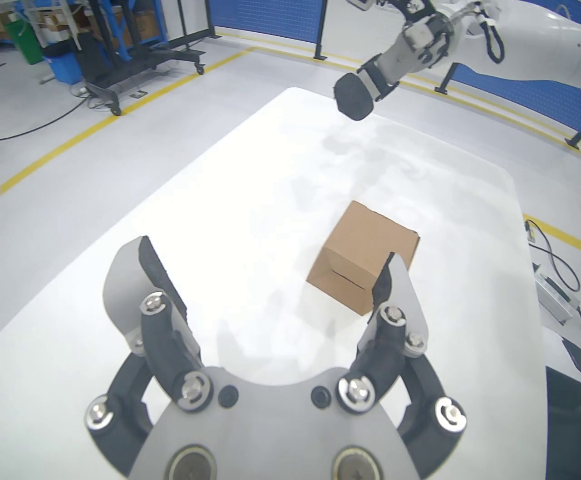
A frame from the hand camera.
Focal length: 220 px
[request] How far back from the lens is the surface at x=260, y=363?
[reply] 0.22 meters.
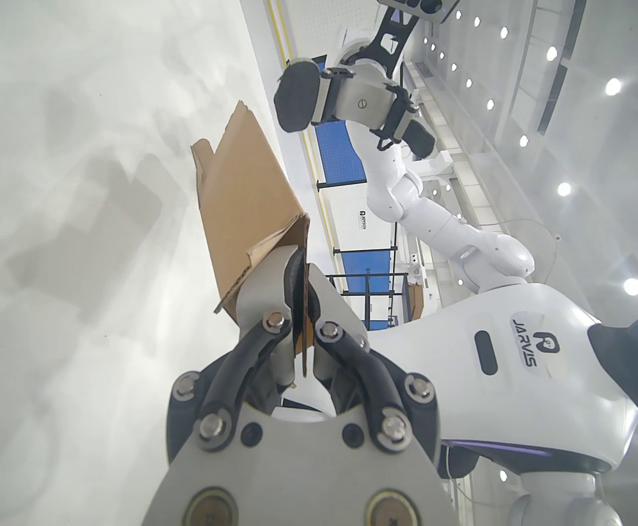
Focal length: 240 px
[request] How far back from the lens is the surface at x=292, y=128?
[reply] 0.24 meters.
